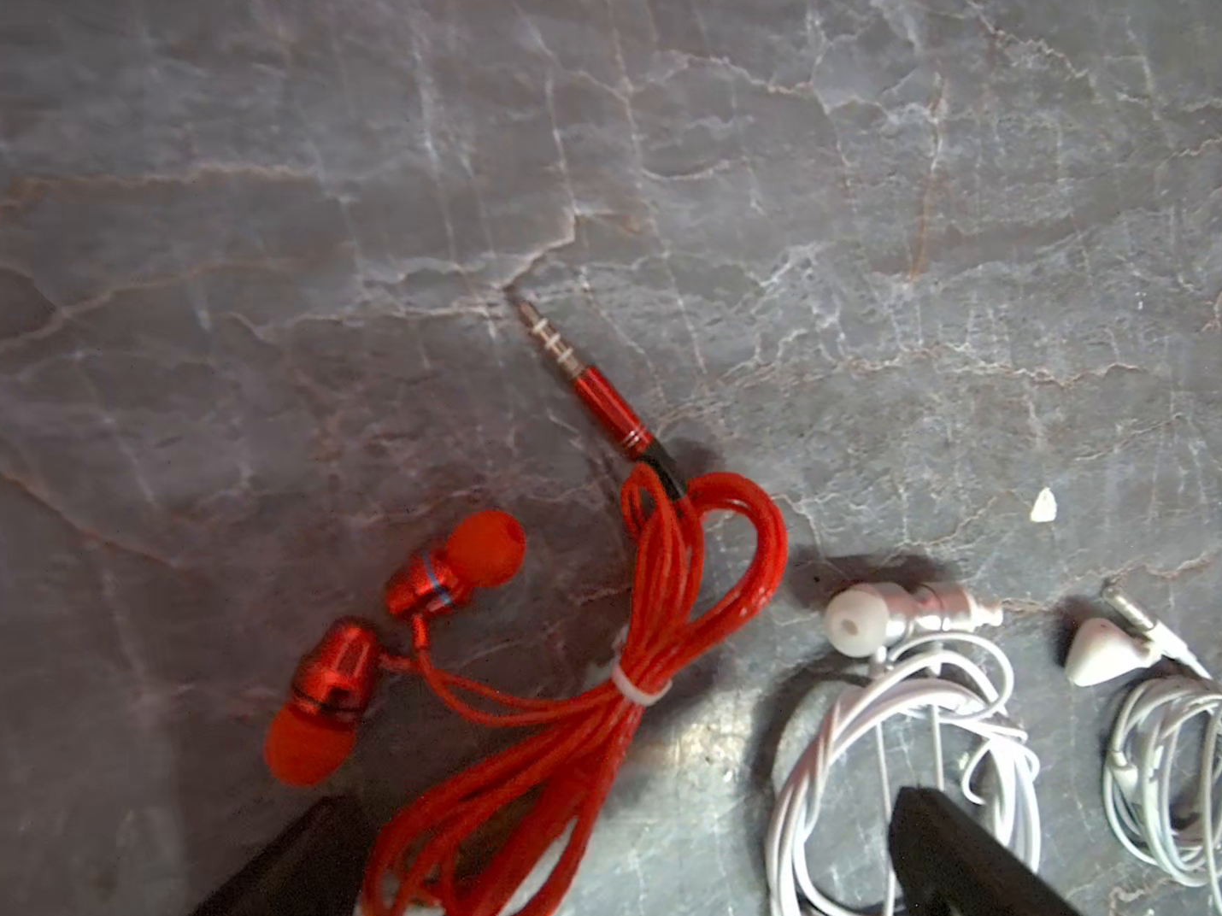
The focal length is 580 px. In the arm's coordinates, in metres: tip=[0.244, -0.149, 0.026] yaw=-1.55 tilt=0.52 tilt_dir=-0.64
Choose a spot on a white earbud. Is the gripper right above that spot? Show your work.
White earbud: pixel (872, 613)
Where the gripper would land: (622, 805)
Error right in the image ≈ 0.053 m
Error up in the image ≈ 0.026 m
Image right, in the arm's axes = (cos(yaw), sin(yaw)) = (cos(-1.55), sin(-1.55)) = (0.021, -1.000)
Image up, in the arm's axes = (-sin(yaw), cos(yaw)) = (1.000, 0.021)
Move = error right * image right + error up * image up = 0.053 * (0.021, -1.000) + 0.026 * (1.000, 0.021) = (0.027, -0.052) m
New position = tip + move = (0.244, -0.149) + (0.027, -0.052) = (0.271, -0.201) m
Length of the move = sqrt(0.027^2 + (-0.052)^2) = 0.059 m
Lined up (within 0.02 m)? 0.059 >= 0.02, so no
